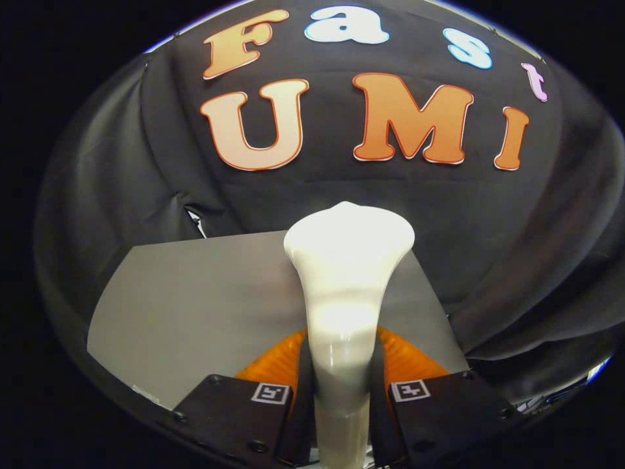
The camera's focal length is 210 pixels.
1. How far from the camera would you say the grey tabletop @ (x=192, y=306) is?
0.196 meters, roughly.
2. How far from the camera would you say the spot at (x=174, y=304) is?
0.197 meters, roughly.
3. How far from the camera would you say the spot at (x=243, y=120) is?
0.541 meters, roughly.
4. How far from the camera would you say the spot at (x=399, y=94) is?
0.424 meters, roughly.
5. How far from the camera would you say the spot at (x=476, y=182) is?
0.544 meters, roughly.
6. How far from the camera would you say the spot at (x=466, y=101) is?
0.370 meters, roughly.
